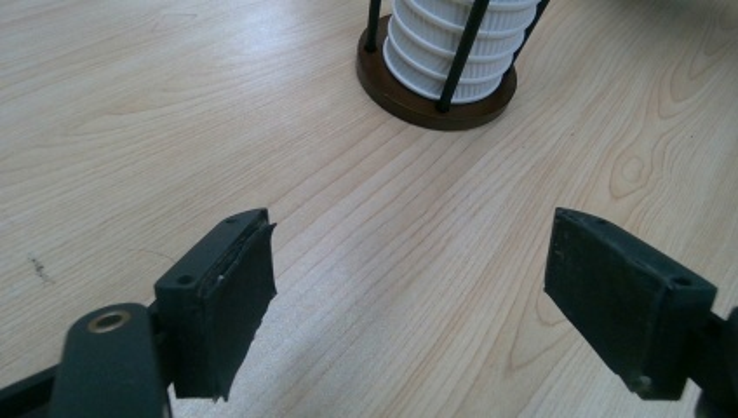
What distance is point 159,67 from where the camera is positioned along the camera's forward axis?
22.6 centimetres

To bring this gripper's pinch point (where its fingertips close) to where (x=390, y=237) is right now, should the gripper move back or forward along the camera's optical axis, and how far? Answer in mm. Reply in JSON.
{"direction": "forward", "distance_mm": 74}

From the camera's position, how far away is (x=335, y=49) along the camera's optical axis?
0.256 m

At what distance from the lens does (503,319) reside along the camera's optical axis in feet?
0.571

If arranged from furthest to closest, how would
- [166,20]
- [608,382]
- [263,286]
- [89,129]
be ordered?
[166,20] > [89,129] > [608,382] > [263,286]

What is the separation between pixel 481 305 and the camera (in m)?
0.176

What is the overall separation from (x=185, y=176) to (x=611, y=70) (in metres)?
0.312

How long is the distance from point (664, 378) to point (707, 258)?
0.193 meters

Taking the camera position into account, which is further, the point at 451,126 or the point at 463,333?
the point at 451,126

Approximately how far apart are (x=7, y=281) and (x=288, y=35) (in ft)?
0.666

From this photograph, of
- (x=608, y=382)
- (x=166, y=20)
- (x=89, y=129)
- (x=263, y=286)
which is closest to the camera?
(x=263, y=286)

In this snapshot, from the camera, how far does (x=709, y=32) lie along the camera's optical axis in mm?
344

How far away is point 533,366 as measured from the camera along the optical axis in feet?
0.540

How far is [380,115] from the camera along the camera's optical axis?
23.0 centimetres

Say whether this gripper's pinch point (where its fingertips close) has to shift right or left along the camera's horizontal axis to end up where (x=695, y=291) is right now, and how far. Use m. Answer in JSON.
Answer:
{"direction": "right", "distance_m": 0.045}

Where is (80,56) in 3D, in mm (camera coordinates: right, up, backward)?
(-171, 90, -222)

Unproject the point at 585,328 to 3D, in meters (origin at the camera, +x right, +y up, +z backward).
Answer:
(0.049, -0.027, -0.085)

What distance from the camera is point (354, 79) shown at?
244mm

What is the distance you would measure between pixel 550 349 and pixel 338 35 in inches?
9.16

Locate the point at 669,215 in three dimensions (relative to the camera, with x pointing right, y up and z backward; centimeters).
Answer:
(17.7, -0.3, -22.1)

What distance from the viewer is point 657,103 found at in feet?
0.907

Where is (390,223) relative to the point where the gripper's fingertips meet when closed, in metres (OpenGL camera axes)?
(0.001, 0.000, -0.079)

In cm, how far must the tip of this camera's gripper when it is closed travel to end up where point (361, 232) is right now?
7.5

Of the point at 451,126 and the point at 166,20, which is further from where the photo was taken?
the point at 166,20

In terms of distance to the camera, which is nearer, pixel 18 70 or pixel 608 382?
pixel 608 382

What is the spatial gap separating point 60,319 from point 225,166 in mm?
94

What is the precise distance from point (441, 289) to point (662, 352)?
0.113m
